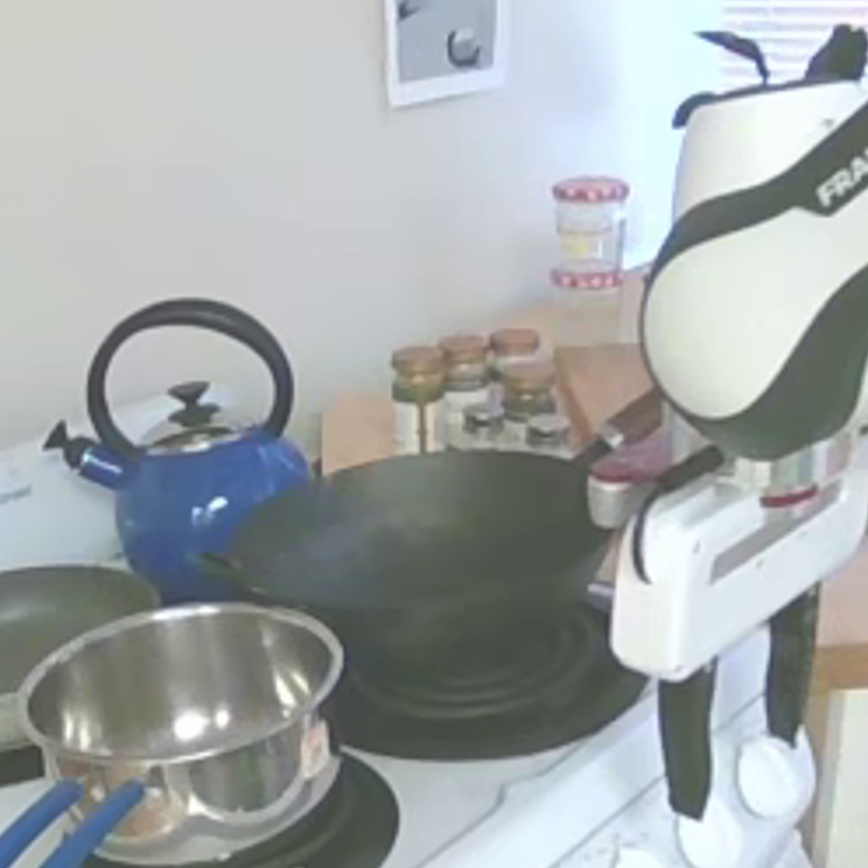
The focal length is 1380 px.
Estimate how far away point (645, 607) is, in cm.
62.3
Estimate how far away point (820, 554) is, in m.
0.71
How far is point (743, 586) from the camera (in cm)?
65.6
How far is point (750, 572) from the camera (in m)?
0.66
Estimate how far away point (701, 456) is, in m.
0.64
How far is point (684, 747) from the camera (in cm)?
68.8
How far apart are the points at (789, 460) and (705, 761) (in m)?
0.16
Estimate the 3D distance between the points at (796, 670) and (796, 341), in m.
0.31
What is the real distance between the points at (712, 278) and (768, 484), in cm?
16.6
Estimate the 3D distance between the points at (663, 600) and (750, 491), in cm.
7.4
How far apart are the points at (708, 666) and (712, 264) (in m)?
0.24
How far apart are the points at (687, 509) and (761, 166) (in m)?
0.15
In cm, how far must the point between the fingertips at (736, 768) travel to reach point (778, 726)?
4.1
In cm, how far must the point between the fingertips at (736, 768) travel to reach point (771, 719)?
4.2
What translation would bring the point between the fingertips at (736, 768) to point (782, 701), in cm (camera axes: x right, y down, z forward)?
3.0, -3.3, 1.5
